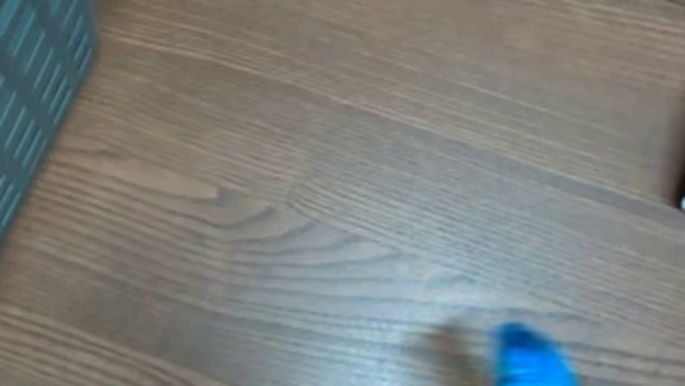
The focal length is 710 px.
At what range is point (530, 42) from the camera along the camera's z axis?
54.1 centimetres

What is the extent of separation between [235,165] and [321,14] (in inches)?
5.21

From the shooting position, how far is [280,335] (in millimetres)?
467

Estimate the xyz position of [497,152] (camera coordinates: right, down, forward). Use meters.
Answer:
(0.109, -0.028, 0.517)

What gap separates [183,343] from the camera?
457mm

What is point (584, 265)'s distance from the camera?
1.660 feet

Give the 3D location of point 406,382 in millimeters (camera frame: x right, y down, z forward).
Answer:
(41, 127, 471)

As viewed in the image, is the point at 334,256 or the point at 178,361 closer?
the point at 178,361

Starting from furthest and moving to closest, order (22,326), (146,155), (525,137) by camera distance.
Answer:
1. (525,137)
2. (146,155)
3. (22,326)

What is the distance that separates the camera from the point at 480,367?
48.0 cm

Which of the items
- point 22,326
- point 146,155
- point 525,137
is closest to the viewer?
point 22,326

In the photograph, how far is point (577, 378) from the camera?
48.7cm

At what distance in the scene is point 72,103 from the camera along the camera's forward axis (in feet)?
1.59

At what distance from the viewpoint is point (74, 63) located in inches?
16.94

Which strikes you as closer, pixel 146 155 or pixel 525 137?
pixel 146 155

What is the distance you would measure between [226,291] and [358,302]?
9.0cm

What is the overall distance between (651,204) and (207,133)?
0.32 m

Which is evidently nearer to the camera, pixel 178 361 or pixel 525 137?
pixel 178 361

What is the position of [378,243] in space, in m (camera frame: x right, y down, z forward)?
(0.023, 0.036, 0.490)

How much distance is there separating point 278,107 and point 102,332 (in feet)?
0.65

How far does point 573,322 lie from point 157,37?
1.164 feet

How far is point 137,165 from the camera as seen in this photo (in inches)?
18.92

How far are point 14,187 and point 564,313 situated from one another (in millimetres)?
371
